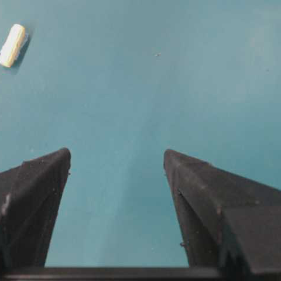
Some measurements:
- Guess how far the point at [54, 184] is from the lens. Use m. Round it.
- approximately 0.13 m
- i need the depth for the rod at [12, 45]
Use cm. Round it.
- approximately 21 cm
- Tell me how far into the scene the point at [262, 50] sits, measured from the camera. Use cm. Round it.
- approximately 24 cm
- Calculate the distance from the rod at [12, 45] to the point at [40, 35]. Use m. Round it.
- approximately 0.02 m
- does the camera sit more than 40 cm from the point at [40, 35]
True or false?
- false
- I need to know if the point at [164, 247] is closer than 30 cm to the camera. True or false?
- true
